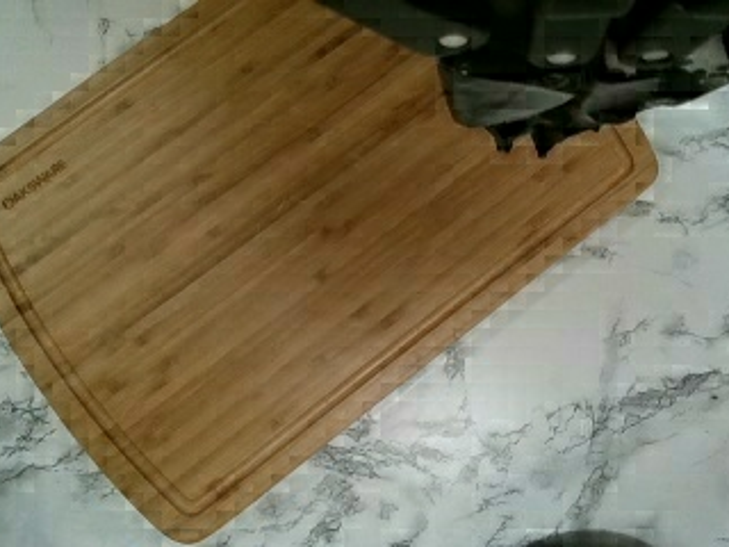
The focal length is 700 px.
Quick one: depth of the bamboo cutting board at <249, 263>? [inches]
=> 18.3
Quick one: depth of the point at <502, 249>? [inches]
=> 18.0
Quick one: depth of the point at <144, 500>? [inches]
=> 17.5
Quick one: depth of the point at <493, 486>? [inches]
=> 17.5
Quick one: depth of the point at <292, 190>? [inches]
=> 18.6
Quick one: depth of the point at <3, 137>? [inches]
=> 19.4
